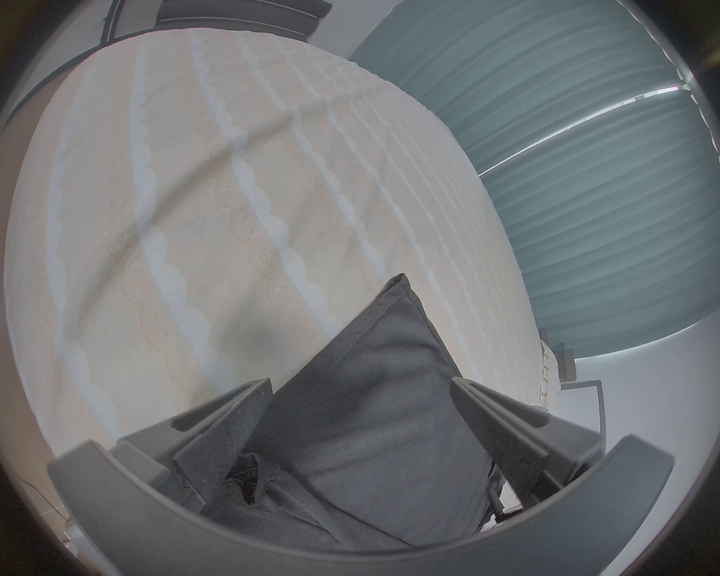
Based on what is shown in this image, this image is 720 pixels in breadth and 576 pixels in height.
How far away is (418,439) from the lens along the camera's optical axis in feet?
0.514

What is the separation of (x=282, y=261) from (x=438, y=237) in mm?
244

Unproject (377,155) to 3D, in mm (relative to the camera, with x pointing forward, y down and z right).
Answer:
(244, -190, 25)

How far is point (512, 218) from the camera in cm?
111.4

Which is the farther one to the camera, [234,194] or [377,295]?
[377,295]

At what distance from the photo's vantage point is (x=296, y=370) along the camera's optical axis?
0.387ft

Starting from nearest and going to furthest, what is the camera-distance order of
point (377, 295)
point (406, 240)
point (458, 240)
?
1. point (377, 295)
2. point (406, 240)
3. point (458, 240)

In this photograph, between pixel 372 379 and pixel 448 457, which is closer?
pixel 372 379

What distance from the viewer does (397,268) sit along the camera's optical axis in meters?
0.204

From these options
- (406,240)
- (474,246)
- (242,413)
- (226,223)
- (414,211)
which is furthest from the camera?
(474,246)

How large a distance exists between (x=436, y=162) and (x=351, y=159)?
0.328 m

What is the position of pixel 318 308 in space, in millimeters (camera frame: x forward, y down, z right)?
(139, 14, -30)

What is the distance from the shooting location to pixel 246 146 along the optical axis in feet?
0.409

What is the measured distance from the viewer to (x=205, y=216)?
0.102 meters

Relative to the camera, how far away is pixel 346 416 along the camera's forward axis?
0.404 ft

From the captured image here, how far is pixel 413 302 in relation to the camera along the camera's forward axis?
0.642 ft

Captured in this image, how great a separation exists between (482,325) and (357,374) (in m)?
0.294

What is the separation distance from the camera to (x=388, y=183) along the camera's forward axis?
237 millimetres

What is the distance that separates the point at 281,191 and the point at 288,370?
134 mm

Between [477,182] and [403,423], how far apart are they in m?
0.982

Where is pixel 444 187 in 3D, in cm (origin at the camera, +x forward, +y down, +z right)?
(38.0, -22.3, 18.7)

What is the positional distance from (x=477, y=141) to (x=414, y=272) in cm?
150.3

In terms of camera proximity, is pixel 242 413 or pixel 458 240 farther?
pixel 458 240
